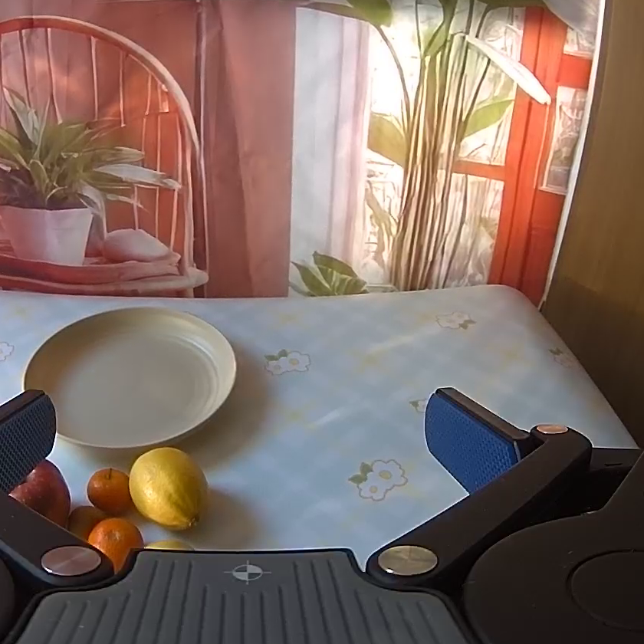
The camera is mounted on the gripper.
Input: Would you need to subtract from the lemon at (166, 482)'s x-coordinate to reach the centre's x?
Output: No
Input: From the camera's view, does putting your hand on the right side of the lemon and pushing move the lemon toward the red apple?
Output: Yes
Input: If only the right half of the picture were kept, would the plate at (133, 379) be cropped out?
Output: Yes
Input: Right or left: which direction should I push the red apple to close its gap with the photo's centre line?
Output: Right
